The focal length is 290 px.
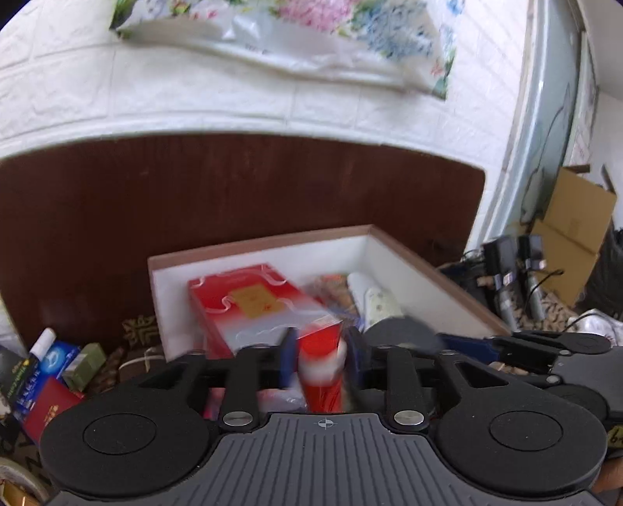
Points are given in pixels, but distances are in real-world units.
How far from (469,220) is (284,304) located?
0.52 metres

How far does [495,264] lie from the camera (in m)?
0.39

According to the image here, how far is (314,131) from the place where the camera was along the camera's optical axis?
33.7 centimetres

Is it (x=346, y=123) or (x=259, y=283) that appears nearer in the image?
(x=259, y=283)

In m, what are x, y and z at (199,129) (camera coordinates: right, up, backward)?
(-0.120, 0.131, -0.245)

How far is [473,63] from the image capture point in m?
0.44

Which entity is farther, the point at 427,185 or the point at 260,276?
the point at 427,185

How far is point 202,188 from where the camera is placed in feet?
0.89

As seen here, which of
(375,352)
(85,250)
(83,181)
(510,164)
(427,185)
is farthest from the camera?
(510,164)

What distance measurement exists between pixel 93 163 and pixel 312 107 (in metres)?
0.26

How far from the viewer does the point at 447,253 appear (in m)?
0.60

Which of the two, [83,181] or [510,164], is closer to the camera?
[83,181]

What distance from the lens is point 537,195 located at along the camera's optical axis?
99.6cm

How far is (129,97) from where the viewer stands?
0.649ft

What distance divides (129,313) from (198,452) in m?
0.31

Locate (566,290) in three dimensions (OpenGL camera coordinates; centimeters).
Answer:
(108.8, -12.0, -95.5)

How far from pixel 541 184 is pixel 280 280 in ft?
4.16

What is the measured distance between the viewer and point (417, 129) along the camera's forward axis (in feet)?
1.44

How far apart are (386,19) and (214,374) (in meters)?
0.38

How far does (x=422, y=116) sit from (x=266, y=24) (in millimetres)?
313

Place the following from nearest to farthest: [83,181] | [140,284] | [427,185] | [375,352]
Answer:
1. [375,352]
2. [83,181]
3. [140,284]
4. [427,185]

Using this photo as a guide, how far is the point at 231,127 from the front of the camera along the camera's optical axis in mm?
276

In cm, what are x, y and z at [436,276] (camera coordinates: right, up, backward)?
(14.0, -1.6, -33.7)
